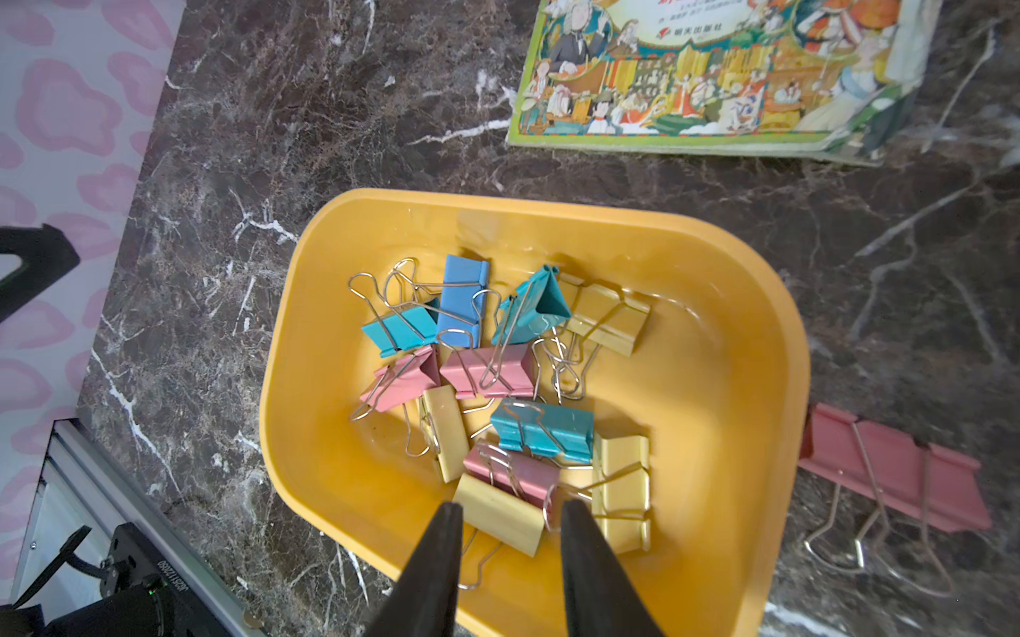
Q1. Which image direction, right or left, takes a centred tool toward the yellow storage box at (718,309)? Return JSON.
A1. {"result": "right"}

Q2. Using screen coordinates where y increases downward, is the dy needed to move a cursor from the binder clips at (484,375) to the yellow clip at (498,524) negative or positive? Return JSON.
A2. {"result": "positive"}

